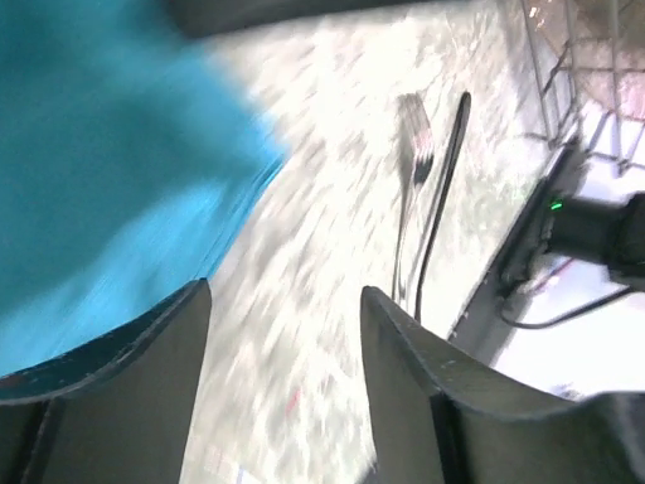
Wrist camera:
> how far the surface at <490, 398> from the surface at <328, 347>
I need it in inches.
8.8 inches
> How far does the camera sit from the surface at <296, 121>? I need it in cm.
22.3 centimeters
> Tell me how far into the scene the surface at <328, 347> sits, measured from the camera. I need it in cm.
28.8 centimeters
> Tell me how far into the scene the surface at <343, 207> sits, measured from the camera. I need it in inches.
10.4 inches
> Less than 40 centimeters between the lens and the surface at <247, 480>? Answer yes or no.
Yes
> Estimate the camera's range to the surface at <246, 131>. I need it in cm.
20.0 centimeters
